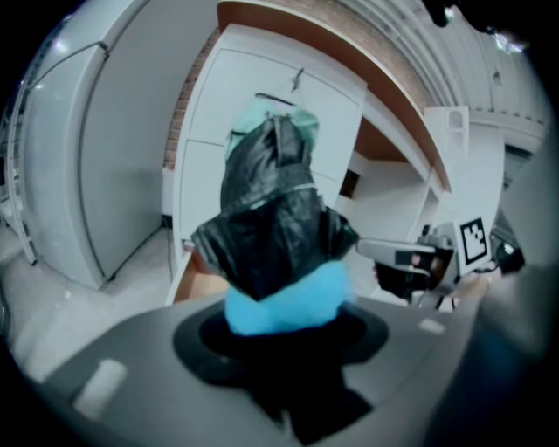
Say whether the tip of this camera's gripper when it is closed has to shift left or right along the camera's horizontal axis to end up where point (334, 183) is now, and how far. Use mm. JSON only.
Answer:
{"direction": "right", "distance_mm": 109}

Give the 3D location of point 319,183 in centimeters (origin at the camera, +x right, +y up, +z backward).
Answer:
(8.0, 8.3, -25.8)

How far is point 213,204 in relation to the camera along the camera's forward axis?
0.739ft

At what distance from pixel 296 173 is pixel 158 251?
2.318 ft

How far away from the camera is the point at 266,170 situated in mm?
64

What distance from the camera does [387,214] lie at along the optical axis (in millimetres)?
578

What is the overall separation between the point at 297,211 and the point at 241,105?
9.13 inches

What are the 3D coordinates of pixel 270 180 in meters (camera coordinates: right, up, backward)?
(-0.005, 0.022, -0.063)

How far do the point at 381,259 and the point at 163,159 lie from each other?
939 millimetres

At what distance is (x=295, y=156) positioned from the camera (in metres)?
0.072

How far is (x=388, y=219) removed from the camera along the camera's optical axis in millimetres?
571

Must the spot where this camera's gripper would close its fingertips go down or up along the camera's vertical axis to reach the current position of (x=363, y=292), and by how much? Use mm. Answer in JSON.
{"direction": "down", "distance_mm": 321}

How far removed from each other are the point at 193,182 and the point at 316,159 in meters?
0.232

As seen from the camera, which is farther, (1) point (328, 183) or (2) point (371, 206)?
(2) point (371, 206)

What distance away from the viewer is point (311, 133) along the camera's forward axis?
85mm

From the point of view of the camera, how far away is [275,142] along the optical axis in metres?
0.067

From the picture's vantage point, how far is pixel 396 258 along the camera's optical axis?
0.434 feet

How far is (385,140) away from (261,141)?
0.516 m

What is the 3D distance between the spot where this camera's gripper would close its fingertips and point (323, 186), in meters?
0.219

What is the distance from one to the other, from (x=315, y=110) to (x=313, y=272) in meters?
0.279

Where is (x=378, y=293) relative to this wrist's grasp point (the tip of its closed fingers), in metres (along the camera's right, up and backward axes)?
(0.508, -0.315, -0.438)

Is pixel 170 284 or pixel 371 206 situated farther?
pixel 371 206

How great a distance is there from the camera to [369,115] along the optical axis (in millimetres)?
229

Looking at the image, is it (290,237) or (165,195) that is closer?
(290,237)

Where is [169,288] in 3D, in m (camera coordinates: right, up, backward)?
(-0.389, -0.227, -0.352)

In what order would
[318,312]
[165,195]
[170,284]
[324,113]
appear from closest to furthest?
[318,312] < [324,113] < [170,284] < [165,195]

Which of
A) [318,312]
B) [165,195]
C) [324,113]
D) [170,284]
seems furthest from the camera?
[165,195]
